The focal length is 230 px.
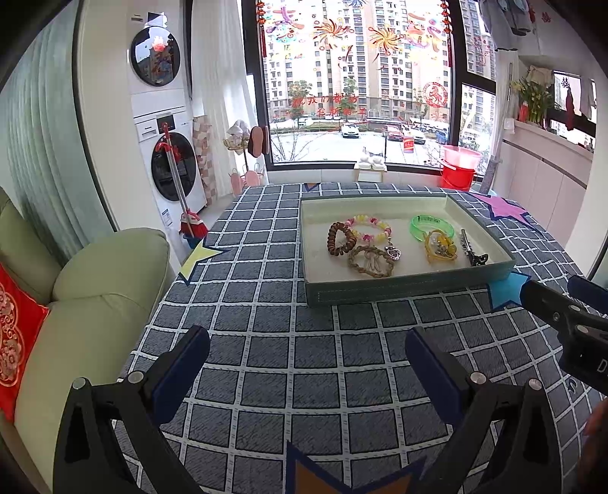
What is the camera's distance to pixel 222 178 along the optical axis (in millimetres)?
1865

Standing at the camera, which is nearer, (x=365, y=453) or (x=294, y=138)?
(x=365, y=453)

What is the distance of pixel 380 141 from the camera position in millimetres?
1864

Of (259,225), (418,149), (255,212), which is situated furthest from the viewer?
(418,149)

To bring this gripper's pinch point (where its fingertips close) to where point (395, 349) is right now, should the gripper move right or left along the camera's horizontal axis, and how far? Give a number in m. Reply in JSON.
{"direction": "right", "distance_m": 0.083}

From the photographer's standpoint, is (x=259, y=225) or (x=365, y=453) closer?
(x=365, y=453)

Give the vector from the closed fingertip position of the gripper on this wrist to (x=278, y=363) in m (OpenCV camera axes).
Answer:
(-0.025, 0.058, 0.065)

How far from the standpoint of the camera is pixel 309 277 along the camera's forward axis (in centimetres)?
27.7

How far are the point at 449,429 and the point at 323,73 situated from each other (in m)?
2.229

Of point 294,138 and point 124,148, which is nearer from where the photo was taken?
point 124,148

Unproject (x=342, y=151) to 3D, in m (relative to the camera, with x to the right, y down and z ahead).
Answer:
(0.329, -0.994, 1.973)

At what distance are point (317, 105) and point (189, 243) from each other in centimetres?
154.9

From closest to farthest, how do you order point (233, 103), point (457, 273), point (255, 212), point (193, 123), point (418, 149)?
point (457, 273) < point (255, 212) < point (193, 123) < point (233, 103) < point (418, 149)

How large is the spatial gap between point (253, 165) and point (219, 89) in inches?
30.59

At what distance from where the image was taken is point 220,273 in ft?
0.985

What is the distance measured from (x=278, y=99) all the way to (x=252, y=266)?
6.633 ft

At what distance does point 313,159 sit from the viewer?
80.73 inches

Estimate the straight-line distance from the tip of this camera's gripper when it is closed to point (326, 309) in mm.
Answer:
115

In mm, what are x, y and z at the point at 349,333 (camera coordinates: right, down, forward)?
(42, 70, 216)

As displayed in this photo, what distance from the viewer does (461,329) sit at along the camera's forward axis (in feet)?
0.659

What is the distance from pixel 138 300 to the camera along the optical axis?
409 millimetres

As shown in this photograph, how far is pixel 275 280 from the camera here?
0.284 metres

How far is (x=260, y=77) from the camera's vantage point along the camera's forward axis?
5.043 ft

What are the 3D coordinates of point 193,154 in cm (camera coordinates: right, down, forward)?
(-89.1, -82.5, 155.6)

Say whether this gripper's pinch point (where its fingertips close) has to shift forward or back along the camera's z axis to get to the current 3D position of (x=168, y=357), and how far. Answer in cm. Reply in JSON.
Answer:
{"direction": "back", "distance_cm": 6.1}

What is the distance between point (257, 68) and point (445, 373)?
224.2 centimetres

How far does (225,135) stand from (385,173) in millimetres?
1447
